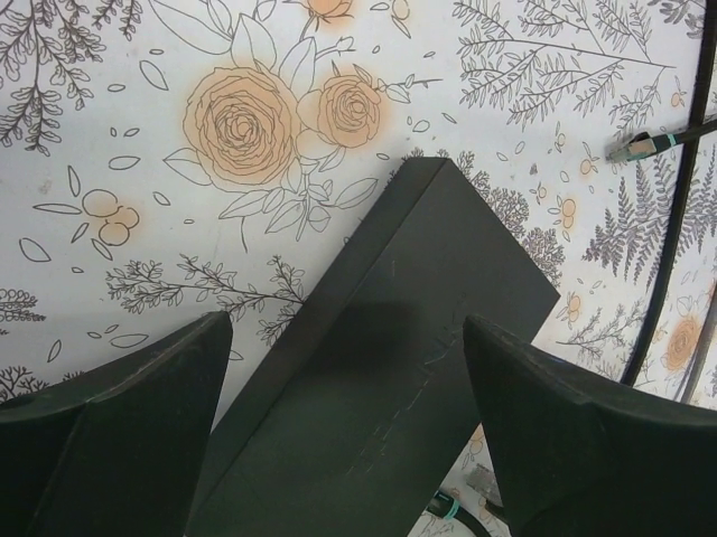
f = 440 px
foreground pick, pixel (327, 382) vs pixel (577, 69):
pixel (327, 382)
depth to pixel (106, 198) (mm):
133
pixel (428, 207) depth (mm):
160
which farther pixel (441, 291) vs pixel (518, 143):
pixel (518, 143)
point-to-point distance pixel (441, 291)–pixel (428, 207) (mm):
34
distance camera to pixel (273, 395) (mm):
149
